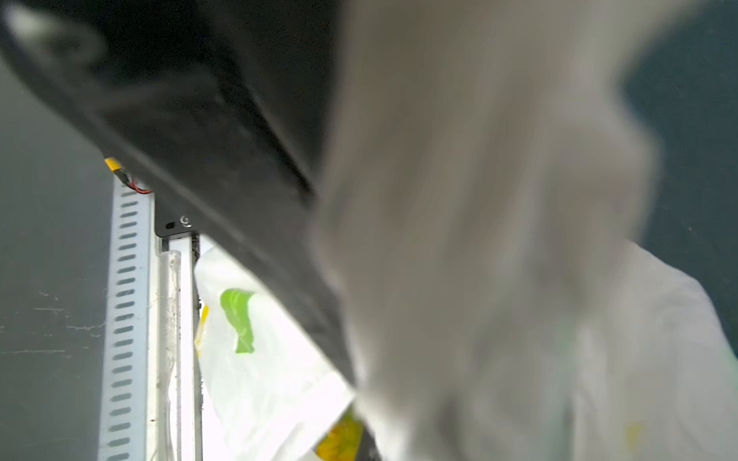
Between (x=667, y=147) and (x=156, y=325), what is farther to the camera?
(x=667, y=147)

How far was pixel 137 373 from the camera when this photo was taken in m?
0.305

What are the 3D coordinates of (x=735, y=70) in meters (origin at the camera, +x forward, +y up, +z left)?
(0.396, 0.177, -0.438)

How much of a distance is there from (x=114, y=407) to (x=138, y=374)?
0.098 ft

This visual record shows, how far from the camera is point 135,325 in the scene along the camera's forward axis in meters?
0.320

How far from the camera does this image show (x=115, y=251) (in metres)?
0.347

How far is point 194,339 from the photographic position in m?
0.313

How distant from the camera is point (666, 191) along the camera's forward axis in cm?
34.7

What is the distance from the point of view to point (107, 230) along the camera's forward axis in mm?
357

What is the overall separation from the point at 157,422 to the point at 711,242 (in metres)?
0.549

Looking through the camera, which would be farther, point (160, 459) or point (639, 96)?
point (639, 96)

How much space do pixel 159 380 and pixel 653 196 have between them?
1.689ft

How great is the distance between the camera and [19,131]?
0.406 metres

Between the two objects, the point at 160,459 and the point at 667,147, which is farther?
the point at 667,147

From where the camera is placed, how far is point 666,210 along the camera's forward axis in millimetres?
339

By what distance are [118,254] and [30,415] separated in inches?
5.74

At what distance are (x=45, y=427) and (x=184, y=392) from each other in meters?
0.121

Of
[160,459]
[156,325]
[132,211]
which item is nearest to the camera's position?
[160,459]

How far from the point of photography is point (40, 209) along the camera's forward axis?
1.212 feet

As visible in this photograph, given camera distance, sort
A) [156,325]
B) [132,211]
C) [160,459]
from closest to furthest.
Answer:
1. [160,459]
2. [156,325]
3. [132,211]

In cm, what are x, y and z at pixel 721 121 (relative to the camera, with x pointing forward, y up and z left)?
(37.3, 11.4, -39.9)

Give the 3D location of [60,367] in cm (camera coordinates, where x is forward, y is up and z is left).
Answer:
(31.0, -11.8, 28.3)

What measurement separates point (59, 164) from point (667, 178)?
2.179ft
